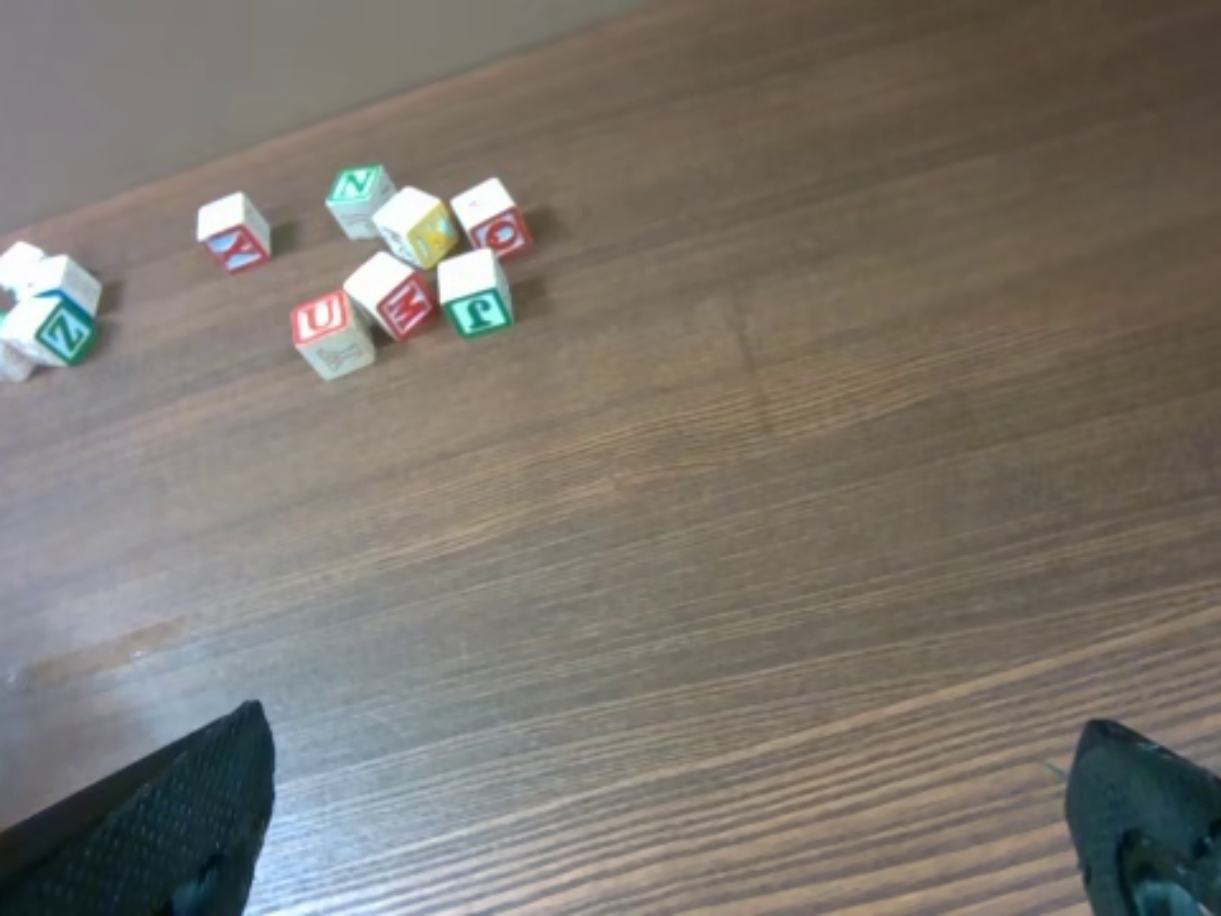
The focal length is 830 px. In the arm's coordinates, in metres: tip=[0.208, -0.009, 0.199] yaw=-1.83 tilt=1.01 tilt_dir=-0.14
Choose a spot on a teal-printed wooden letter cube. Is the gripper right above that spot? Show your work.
Teal-printed wooden letter cube: pixel (471, 281)
Going straight down, the gripper lands at: (789, 904)
Offset right in the image ≈ -0.143 m
Offset up in the image ≈ 0.282 m
Image right, in the arm's axes = (cos(yaw), sin(yaw)) = (cos(-1.83), sin(-1.83)) = (-0.256, -0.967)
Image up, in the arm's axes = (-sin(yaw), cos(yaw)) = (0.967, -0.256)
Move = offset right × image right + offset up × image up = -0.143 × (-0.256, -0.967) + 0.282 × (0.967, -0.256) = (0.309, 0.066) m
Target = tip + move = (0.208, -0.009) + (0.309, 0.066) = (0.517, 0.057) m
Distance to move = √(0.309² + 0.066²) = 0.316 m
Lined up (within 0.02 m)? 0.316 ≥ 0.02, so no
